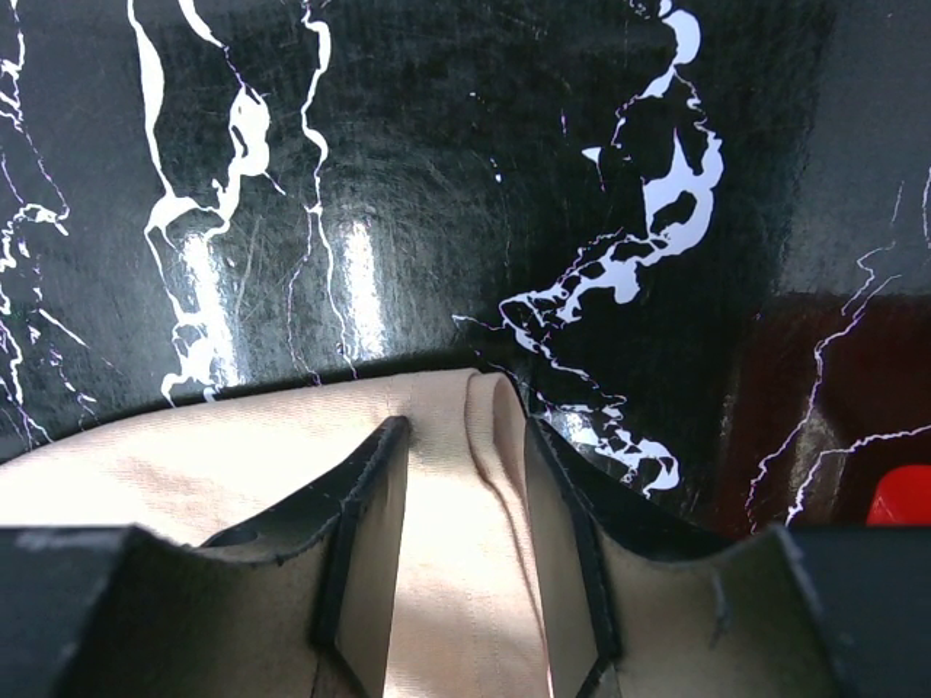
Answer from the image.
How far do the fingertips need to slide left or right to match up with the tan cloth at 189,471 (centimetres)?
For the fingers to line up with the tan cloth at 189,471, the hand should shift 9 cm to the left.
